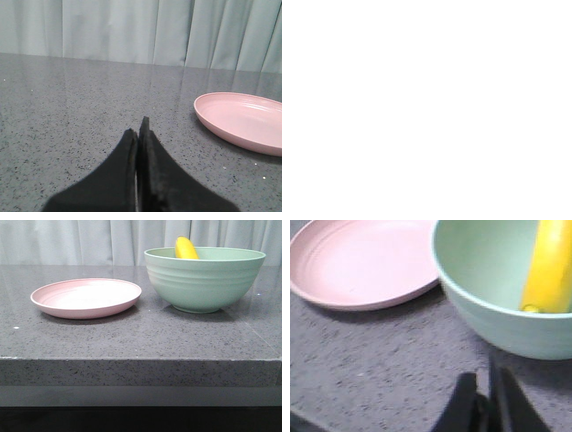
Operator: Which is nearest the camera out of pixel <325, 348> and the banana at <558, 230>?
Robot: banana at <558, 230>
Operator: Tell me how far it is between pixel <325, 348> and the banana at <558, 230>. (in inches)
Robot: 9.1
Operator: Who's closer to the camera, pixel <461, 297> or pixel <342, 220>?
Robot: pixel <461, 297>
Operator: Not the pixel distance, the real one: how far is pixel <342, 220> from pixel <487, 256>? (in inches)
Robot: 8.4
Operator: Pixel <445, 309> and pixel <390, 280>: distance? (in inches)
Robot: 2.9
